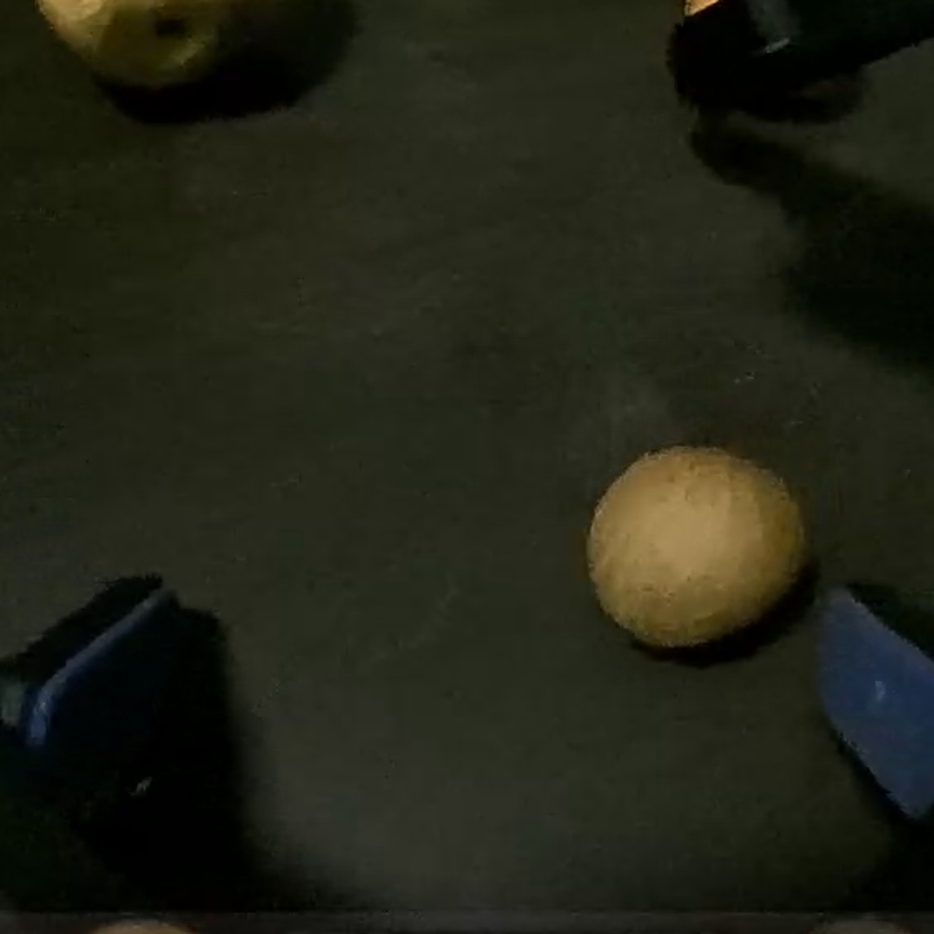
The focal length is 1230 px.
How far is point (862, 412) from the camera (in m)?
0.20
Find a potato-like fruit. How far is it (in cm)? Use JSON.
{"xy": [696, 538], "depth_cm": 15.1}
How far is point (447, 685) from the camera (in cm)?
16.0
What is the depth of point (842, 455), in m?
0.19
